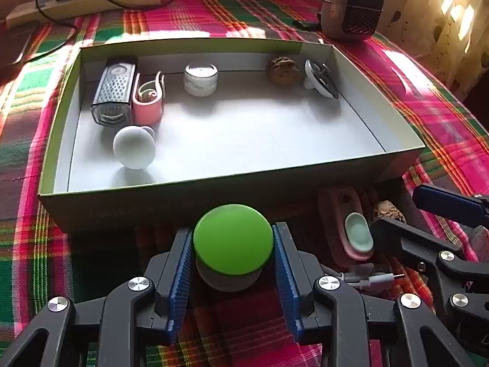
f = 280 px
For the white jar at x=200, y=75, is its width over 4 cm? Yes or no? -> No
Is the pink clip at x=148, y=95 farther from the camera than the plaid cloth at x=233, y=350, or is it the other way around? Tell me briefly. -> The pink clip.
